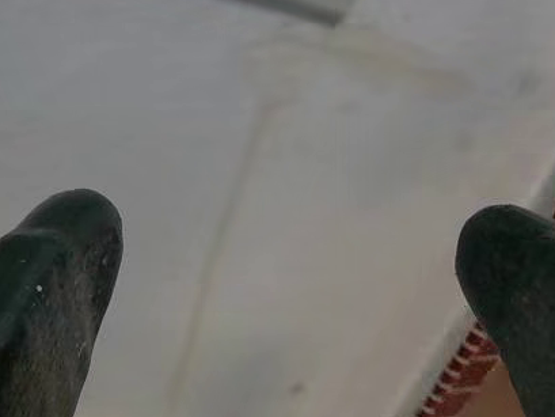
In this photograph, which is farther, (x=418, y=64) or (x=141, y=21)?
(x=418, y=64)

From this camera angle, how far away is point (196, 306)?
481 millimetres

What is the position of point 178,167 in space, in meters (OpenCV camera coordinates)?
(-0.071, -0.029, 0.393)

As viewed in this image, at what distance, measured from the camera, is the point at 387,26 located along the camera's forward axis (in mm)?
380

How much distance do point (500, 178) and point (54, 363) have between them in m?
0.499

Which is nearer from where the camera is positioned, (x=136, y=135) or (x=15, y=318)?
(x=15, y=318)

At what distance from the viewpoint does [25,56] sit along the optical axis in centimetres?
31.5

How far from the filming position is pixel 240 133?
15.47 inches

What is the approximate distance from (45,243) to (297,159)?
1.165ft

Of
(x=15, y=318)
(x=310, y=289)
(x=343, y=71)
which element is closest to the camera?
(x=15, y=318)

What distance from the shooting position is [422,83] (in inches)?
16.53

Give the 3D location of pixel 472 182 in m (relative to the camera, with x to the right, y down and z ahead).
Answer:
(0.175, -0.023, 0.503)

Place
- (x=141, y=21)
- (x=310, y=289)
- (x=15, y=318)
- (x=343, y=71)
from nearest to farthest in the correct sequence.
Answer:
(x=15, y=318) → (x=141, y=21) → (x=343, y=71) → (x=310, y=289)

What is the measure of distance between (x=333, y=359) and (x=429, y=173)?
232 millimetres

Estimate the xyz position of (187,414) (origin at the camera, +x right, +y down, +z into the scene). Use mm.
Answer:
(-91, 209, 567)

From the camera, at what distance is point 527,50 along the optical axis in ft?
1.431

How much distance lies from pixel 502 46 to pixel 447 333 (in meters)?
0.333

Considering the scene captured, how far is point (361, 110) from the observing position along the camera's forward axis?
0.415 m

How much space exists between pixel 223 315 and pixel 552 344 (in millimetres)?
436

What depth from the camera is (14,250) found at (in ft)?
0.238

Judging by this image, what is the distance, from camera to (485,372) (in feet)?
2.142

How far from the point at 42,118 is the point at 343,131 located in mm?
215
